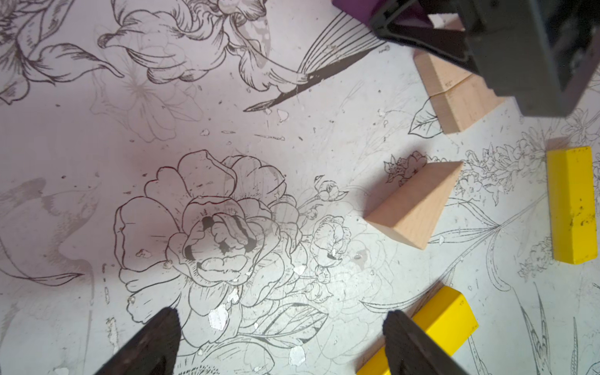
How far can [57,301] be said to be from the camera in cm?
12.7

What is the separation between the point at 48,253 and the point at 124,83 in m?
0.090

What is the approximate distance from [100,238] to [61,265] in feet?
0.070

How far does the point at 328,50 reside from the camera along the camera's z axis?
16.9cm

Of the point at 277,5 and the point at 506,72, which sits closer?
the point at 506,72

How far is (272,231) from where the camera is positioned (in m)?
0.162

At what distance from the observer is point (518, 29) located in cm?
8.4

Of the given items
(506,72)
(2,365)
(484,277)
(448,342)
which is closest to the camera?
(506,72)

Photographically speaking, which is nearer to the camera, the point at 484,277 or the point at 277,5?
the point at 277,5

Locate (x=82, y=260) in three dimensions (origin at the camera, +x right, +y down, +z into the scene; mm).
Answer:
(-114, 36, 130)

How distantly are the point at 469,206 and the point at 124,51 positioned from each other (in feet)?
0.836

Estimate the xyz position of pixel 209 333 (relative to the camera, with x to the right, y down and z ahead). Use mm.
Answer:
(-54, 80, 153)

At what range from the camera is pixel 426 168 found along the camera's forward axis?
191mm

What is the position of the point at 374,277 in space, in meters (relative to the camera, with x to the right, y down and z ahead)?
(0.051, 0.059, 0.188)

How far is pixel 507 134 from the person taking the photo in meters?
0.224

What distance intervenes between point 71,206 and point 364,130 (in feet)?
0.578

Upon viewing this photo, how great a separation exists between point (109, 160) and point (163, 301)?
78mm

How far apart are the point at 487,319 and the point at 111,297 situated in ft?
0.889

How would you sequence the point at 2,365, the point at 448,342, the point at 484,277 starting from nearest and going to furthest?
1. the point at 2,365
2. the point at 448,342
3. the point at 484,277

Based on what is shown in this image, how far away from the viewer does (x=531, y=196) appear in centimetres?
23.6

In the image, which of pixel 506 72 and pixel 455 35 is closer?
pixel 506 72

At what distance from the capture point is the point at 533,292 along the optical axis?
0.241 m

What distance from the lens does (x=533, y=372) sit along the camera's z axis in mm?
244
